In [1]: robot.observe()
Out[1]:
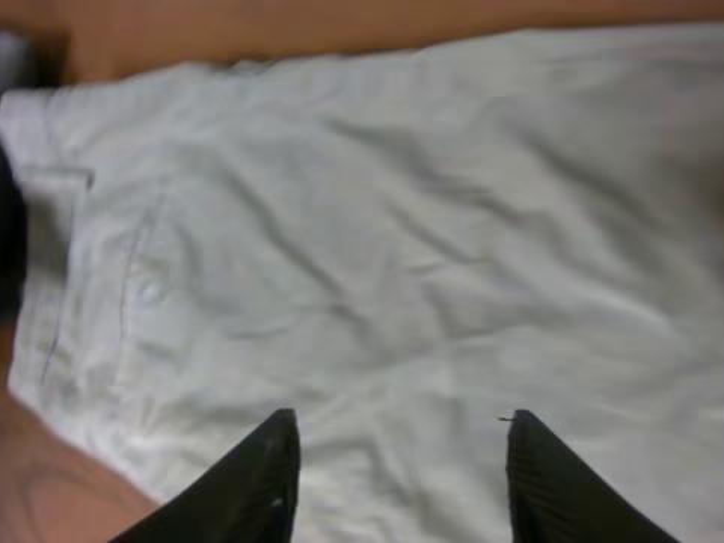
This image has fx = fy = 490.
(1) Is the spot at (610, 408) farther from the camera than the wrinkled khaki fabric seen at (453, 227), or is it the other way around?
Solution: The wrinkled khaki fabric seen at (453, 227)
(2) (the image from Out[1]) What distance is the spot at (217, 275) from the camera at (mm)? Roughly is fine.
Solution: 294mm
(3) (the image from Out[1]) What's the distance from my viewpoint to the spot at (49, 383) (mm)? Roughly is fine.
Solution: 373mm
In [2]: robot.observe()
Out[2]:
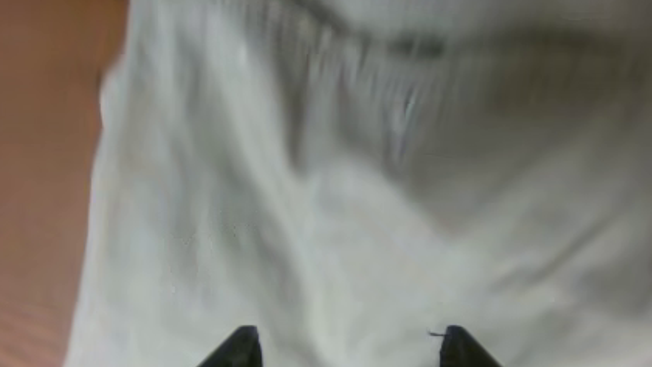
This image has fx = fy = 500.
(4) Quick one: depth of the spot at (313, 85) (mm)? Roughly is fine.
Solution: 196mm
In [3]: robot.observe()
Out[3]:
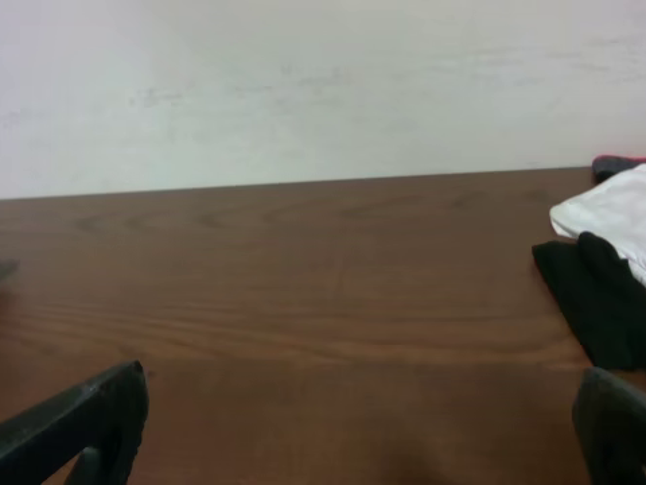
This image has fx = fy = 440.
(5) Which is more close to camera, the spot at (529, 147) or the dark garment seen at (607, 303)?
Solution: The dark garment seen at (607, 303)
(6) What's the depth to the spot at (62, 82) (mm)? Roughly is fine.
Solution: 655mm
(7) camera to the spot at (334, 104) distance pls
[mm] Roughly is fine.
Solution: 571mm
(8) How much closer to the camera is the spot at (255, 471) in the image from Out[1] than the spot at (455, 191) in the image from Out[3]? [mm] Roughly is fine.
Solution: 466mm
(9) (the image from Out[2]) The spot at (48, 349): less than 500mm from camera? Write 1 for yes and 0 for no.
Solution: 1
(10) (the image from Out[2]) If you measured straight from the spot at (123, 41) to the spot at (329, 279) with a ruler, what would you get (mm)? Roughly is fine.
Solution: 128mm
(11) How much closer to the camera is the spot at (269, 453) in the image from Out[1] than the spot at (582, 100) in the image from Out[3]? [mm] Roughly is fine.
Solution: 417mm
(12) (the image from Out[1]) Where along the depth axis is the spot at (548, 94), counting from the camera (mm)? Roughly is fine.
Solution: 201mm
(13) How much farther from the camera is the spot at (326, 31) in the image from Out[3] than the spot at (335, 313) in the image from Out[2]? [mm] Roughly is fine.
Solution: 325mm
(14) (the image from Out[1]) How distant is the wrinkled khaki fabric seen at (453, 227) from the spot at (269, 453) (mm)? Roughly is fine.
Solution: 162mm
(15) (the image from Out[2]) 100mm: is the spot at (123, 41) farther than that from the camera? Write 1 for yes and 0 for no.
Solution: 1
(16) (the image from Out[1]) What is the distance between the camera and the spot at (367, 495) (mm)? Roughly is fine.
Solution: 232mm
